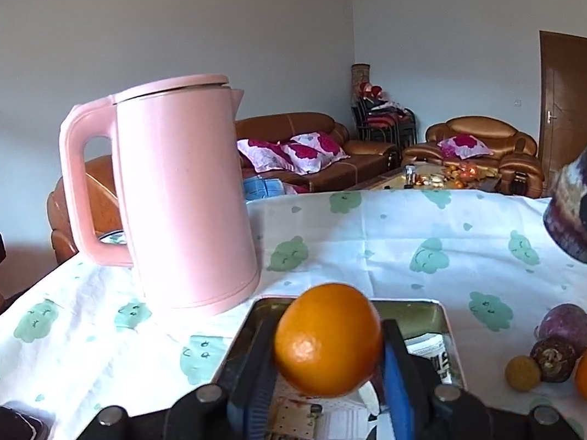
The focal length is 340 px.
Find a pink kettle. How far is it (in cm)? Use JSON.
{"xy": [189, 249], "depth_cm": 29.5}
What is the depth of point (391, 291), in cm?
34.8
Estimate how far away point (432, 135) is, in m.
3.774
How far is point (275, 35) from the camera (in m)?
3.020
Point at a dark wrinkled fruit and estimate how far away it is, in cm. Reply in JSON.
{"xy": [553, 353], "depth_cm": 19.7}
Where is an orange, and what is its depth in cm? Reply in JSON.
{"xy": [327, 338], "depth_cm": 9.6}
